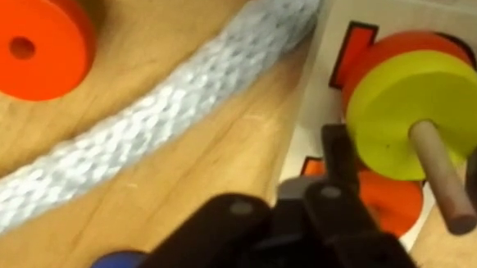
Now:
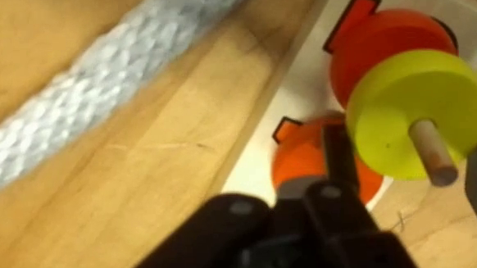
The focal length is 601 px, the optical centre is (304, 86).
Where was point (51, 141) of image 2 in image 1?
[198, 106]
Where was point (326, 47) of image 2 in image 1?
moved
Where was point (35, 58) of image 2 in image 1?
[185, 26]
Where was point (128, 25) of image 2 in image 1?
out of view
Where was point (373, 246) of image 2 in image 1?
on the gripper
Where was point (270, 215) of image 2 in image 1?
on the gripper
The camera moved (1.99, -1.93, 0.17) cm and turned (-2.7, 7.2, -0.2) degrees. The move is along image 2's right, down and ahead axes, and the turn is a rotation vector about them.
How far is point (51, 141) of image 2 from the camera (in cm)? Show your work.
Match in image 1: (198, 106)
Lens distortion: small
Corrected for the turn = (198, 106) rotated by (2.7, -7.2, 0.2) degrees = (118, 77)
Disparity in x = 118 - 51 = 67 px
Pixels from centre = 118 - 304 = -186 px
Depth = (focal length × move right - pixels from centre × move ahead) / disparity = (601 × 1.99 - (-186) × 0.17) / 67 = (1195.99 - (-31.62)) / 67 = 1227.61 / 67 = 18.3 cm
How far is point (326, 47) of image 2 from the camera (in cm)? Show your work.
Match in image 1: it moved, so can't triangulate
Depth by eye ≈ 17.3 cm
